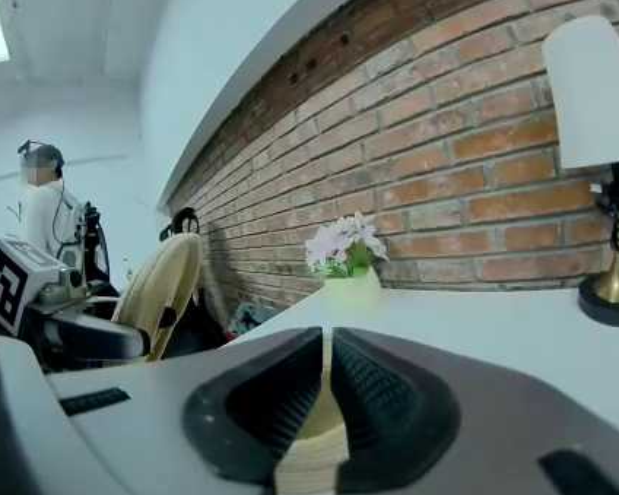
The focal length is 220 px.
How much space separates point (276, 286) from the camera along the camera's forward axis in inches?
37.01

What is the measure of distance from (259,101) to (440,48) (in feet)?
2.02

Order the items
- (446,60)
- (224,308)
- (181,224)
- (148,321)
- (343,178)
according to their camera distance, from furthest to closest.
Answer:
1. (224,308)
2. (181,224)
3. (343,178)
4. (446,60)
5. (148,321)

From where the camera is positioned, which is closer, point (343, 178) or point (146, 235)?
point (343, 178)

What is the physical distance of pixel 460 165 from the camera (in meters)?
0.34

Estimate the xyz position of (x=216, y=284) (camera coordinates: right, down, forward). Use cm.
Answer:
(-68.8, 27.8, 158.9)

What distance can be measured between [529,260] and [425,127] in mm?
321

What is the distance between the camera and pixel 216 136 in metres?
0.98

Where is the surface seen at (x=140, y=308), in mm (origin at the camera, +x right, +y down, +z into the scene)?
(-149, 57, 170)

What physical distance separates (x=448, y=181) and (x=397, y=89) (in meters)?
0.22

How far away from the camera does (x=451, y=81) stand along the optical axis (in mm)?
289

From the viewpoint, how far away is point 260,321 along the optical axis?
2.791 feet

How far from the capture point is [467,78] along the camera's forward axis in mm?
268

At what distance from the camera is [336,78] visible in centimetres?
45.3

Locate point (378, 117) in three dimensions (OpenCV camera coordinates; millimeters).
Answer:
(151, -284, 418)

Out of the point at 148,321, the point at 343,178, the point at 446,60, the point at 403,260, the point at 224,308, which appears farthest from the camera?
the point at 224,308

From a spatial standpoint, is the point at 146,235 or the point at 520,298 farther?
the point at 146,235

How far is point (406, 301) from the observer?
442 millimetres

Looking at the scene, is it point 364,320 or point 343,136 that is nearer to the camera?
point 364,320

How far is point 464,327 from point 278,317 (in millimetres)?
414

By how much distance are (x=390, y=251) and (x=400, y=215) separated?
0.10m

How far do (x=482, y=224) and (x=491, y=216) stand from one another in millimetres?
22

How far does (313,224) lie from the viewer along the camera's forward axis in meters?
0.66
